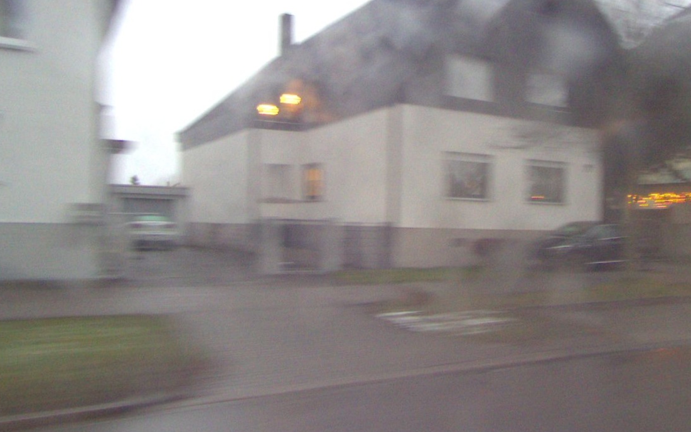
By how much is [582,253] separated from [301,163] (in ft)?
33.8

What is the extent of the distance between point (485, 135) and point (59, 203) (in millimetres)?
11791

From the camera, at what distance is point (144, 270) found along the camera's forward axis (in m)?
13.7

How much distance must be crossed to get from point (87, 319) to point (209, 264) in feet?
25.9

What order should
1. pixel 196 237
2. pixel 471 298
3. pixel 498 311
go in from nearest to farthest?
pixel 498 311 < pixel 471 298 < pixel 196 237

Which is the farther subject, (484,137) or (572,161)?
(572,161)

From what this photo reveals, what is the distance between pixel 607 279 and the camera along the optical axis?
1266 centimetres

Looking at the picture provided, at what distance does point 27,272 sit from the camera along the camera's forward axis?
12.8 meters

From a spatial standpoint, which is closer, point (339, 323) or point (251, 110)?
point (339, 323)

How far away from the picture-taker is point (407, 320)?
8.77 m

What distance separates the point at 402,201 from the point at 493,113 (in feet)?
13.7

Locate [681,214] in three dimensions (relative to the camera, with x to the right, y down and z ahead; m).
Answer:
(12.72, -0.06, 23.16)

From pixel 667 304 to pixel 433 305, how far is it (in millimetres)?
4610

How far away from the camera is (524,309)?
9450 millimetres

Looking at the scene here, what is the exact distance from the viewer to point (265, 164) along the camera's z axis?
22594mm

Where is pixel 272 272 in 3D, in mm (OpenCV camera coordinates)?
(-1652, 1226, 14008)

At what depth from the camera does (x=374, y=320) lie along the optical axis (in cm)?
874

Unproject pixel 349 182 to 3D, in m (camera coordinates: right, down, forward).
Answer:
(0.13, -1.02, 19.54)

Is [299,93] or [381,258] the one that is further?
[299,93]

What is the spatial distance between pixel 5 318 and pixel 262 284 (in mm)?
5044

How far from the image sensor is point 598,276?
42.1ft

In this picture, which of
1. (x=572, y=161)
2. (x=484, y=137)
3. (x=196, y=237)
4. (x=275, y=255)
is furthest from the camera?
(x=196, y=237)

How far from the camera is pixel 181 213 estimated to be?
1229 inches
